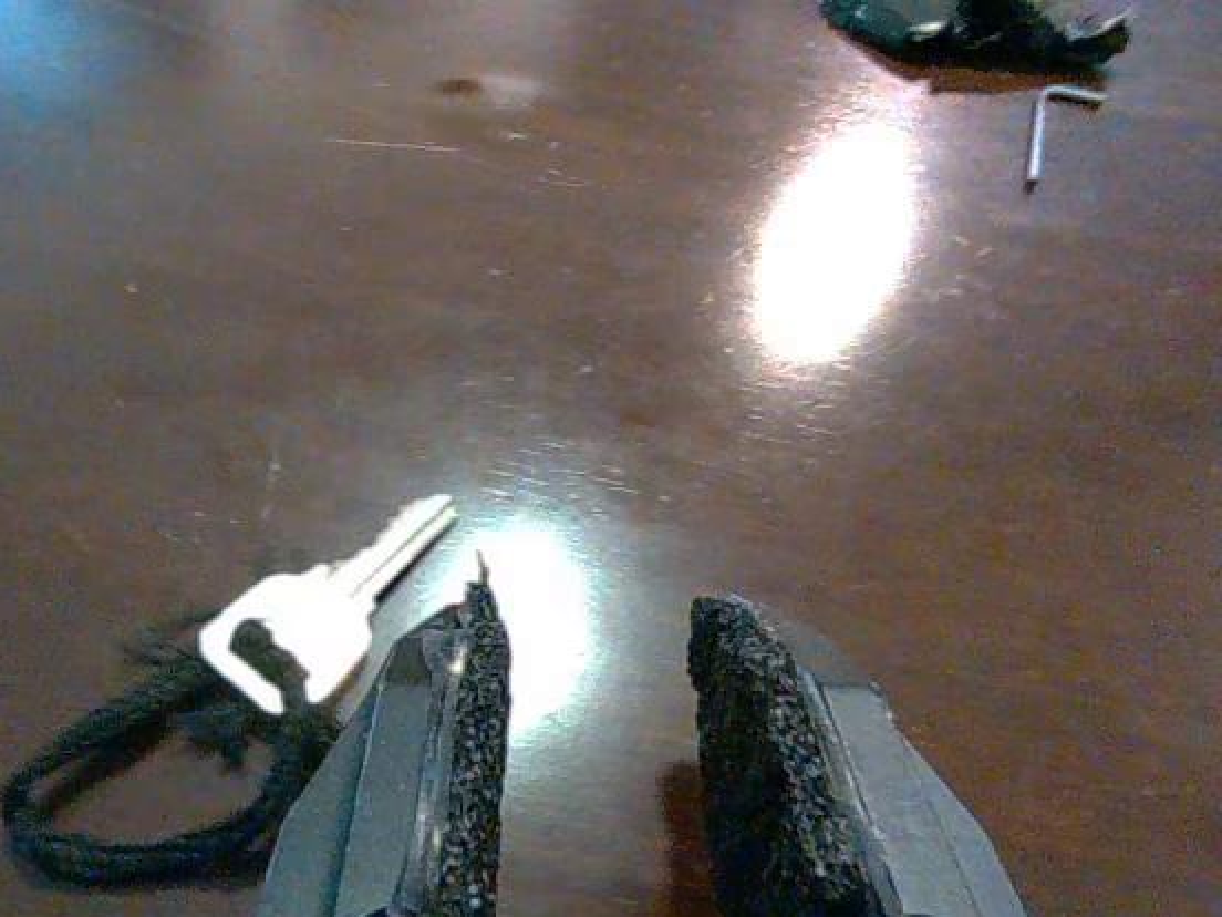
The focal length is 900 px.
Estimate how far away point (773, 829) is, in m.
0.076
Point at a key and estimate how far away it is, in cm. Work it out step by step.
Position in the image: (315, 610)
Edges: (237, 686), (450, 503)
Size in pixels = √((450 - 237)² + (686 - 503)²) = 281 px
Actual size ≈ 5.0 cm
Depth = focal length × actual size / size in pixels = 900 × 5.0 / 281 = 16.0 cm
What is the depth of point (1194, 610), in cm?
15.0
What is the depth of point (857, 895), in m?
0.065
